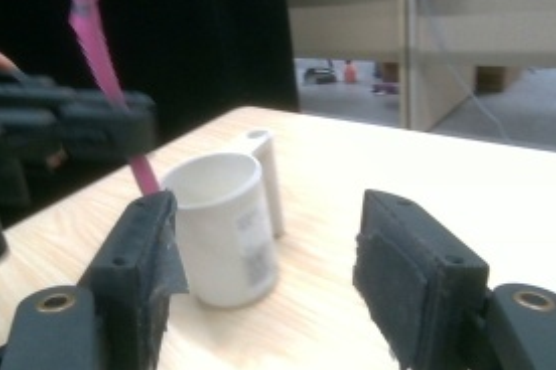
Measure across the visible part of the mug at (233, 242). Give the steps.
Physical size ≈ 11.6 cm
Opposite edges: (210, 153), (249, 303)
Apparent size = √((249 - 210)² + (303 - 153)²) = 155 px
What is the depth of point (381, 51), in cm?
171.0
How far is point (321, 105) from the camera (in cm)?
232.2
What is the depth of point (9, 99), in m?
0.221
